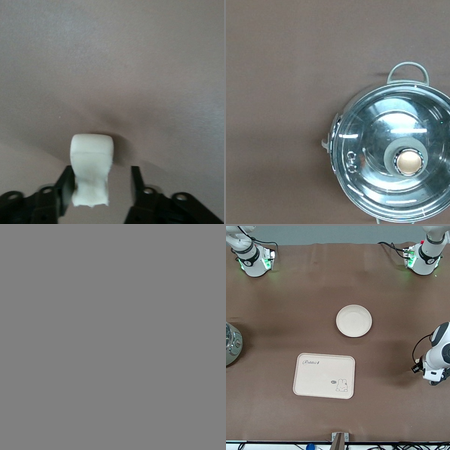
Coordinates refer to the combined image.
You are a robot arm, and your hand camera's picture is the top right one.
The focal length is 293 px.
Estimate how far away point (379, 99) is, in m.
0.512
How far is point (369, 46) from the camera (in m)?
0.604
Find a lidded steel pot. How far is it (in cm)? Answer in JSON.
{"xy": [405, 158], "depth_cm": 44.4}
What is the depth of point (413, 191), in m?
0.566
